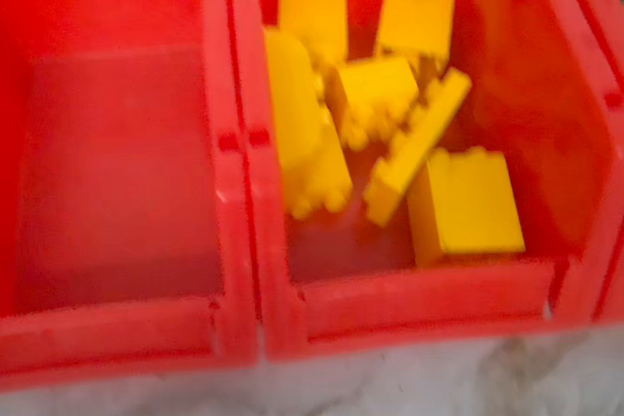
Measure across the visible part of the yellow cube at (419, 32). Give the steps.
Actual span: about 3.3 cm
Endpoints: (378, 26), (450, 38)
Apparent span = sqrt((450 - 378)^2 + (38 - 26)^2) = 73 px
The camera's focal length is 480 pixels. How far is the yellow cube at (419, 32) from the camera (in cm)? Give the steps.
Distance = focal length * actual span / apparent span = 480 * 3.3 / 73 = 21.7 cm
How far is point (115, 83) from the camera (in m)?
0.254
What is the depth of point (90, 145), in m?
0.241
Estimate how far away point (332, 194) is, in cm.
21.3
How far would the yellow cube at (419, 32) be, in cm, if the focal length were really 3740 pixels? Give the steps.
Distance = focal length * actual span / apparent span = 3740 * 3.3 / 73 = 169.1 cm
